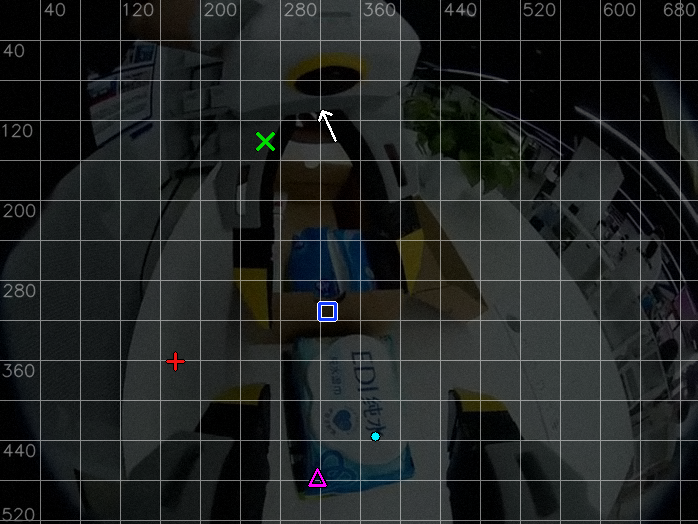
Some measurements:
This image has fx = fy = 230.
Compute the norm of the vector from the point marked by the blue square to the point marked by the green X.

148 mm

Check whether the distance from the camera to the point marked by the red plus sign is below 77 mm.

No

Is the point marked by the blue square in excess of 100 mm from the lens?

Yes

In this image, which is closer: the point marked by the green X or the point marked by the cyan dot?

The point marked by the green X

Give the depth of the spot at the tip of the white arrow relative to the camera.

103 mm

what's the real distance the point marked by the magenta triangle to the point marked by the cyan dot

55 mm

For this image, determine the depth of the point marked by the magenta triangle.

120 mm

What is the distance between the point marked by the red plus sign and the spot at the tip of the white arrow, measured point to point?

273 mm

